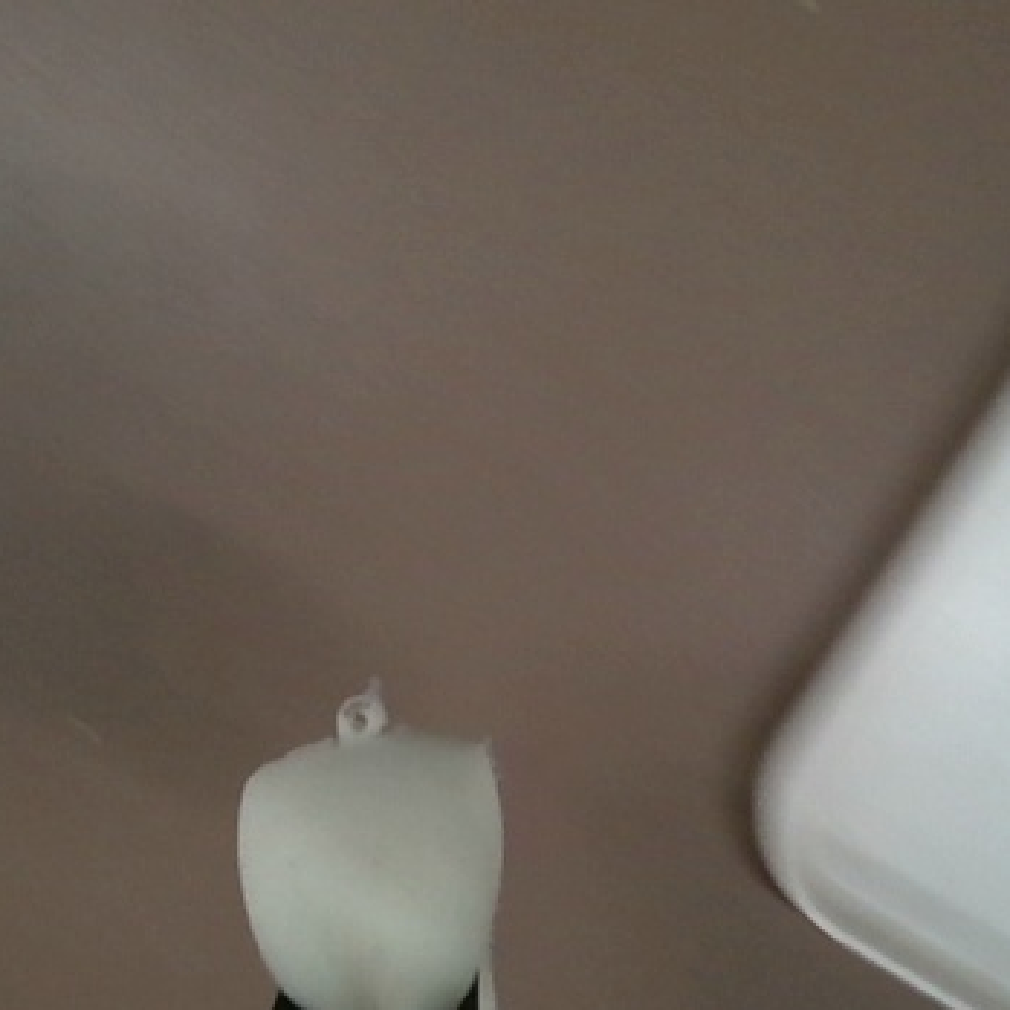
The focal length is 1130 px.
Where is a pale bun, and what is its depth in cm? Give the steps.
Location: (371, 878)
Opposite edges: (261, 953), (487, 953)
Apparent size = 487 − 261 = 226 px
Real size ≈ 2.8 cm
Depth = focal length × real size ÷ apparent size = 1130 × 2.8 ÷ 226 = 14.0 cm
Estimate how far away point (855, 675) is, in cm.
25.8
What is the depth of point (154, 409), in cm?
27.2
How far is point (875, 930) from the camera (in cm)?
26.4
